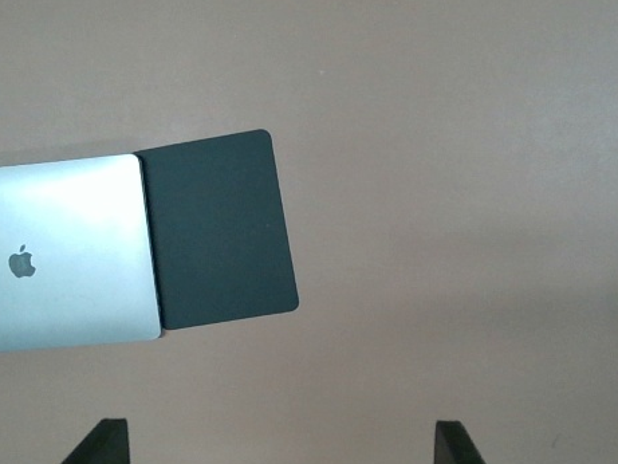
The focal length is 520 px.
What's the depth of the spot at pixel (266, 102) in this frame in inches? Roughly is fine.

23

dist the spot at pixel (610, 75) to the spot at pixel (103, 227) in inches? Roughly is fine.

23

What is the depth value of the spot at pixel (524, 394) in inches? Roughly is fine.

24

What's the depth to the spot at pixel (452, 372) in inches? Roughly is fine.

24

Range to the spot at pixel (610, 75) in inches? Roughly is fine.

22

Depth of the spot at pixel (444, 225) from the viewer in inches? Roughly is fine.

23

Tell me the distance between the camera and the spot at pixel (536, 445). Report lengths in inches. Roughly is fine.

24

